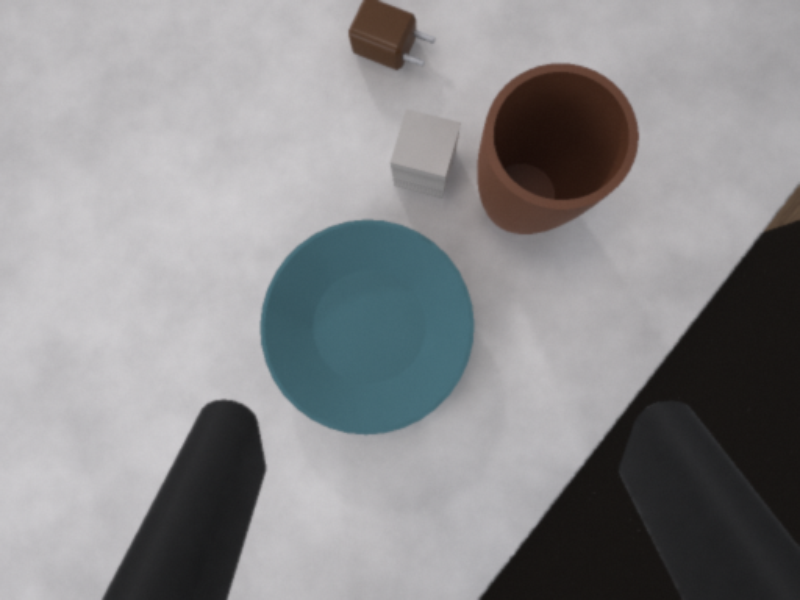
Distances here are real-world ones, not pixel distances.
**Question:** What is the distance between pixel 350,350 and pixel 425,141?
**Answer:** 6 inches

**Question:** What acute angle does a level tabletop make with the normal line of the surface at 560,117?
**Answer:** 5 degrees

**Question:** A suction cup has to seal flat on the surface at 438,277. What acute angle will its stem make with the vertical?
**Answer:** 36 degrees

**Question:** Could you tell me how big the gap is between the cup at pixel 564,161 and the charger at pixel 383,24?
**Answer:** 3 inches

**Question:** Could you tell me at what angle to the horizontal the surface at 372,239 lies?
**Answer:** 36 degrees

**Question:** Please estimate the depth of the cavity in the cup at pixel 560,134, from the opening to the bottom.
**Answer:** 4 inches

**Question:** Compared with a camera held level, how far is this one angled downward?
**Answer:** 84 degrees

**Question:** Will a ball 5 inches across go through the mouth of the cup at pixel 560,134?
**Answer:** No

